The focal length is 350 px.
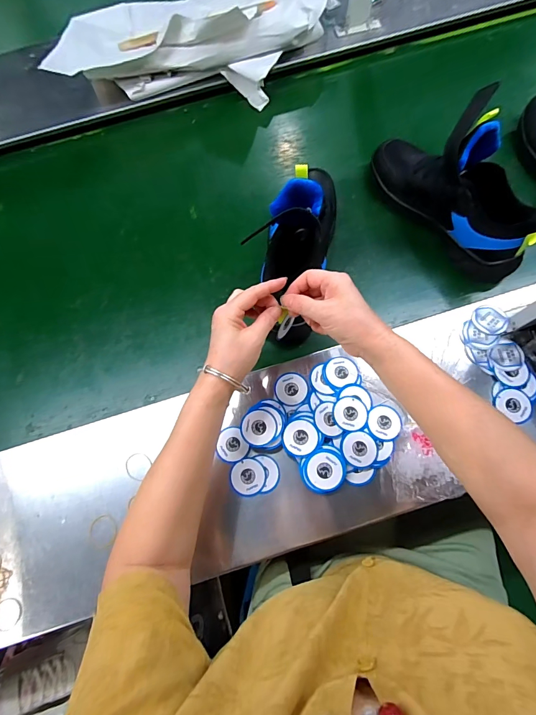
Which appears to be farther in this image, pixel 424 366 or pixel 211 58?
pixel 211 58

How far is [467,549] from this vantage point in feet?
1.769

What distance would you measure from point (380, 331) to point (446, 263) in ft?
0.988

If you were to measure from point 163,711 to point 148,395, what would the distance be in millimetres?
369

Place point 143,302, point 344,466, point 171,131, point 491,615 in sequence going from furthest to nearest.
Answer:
point 171,131
point 143,302
point 344,466
point 491,615

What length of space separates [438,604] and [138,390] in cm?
44.6

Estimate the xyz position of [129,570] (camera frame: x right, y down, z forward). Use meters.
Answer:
(-0.128, 0.197, 0.324)

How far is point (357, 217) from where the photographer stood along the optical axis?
0.612 metres

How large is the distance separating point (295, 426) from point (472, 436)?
208 millimetres

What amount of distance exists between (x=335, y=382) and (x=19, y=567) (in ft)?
1.554

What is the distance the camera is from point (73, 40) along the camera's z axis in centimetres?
59.1

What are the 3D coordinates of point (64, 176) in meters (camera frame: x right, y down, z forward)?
(-0.382, -0.340, 0.658)

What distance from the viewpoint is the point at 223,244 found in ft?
1.962

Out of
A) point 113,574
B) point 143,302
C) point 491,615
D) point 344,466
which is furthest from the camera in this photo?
point 143,302

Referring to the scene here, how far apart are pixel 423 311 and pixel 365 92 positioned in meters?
0.455

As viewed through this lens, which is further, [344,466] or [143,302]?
[143,302]

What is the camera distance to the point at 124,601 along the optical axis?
301mm

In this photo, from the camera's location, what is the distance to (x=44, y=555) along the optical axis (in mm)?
451

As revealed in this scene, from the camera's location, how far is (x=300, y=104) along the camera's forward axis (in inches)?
26.65

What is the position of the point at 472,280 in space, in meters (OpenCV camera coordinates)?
(0.326, -0.123, 0.561)

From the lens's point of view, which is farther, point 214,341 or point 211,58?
point 211,58

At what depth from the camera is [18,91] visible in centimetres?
69.0

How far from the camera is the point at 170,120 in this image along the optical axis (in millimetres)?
673
